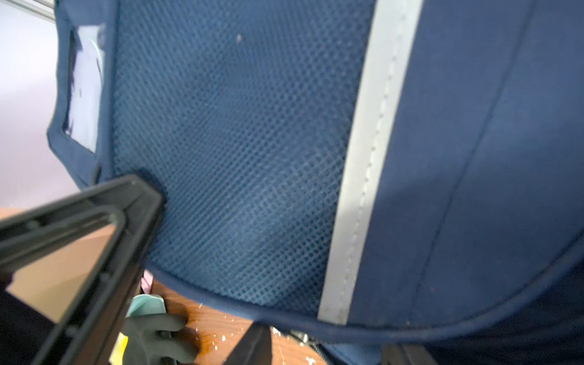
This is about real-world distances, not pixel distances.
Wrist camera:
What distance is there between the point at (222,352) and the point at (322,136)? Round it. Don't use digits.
Thirty centimetres
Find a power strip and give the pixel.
Power strip not visible
